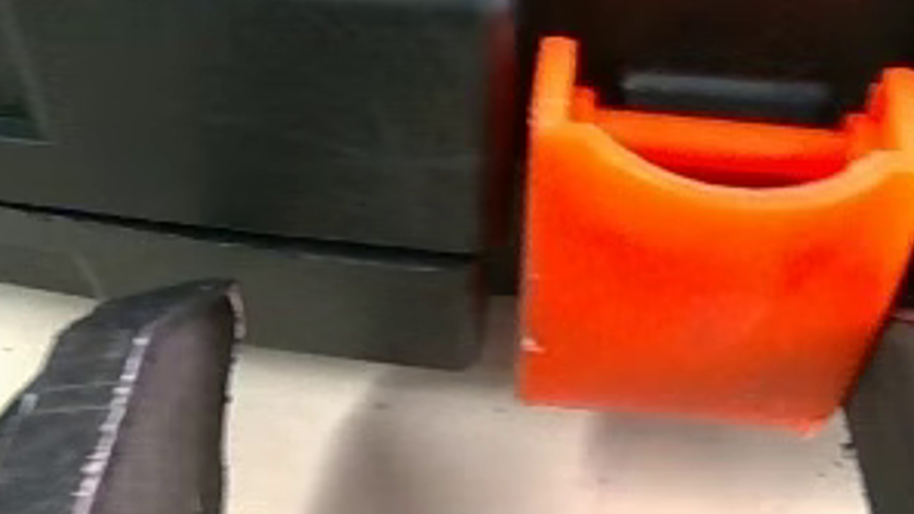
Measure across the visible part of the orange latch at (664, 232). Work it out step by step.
Physical size ≈ 2.9 cm
Opposite edges: (524, 220), (913, 254)
Size in pixels = √((913 − 524)² + (254 − 220)²) = 390 px
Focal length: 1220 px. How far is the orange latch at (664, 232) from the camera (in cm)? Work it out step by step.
Depth = focal length × physical size ÷ size in pixels = 1220 × 2.9 ÷ 390 = 9.1 cm
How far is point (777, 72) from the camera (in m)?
0.10
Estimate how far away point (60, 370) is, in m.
0.08
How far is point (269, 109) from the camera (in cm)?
9.5
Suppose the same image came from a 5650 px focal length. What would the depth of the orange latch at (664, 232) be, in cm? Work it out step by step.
Depth = focal length × physical size ÷ size in pixels = 5650 × 2.9 ÷ 390 = 42.0 cm
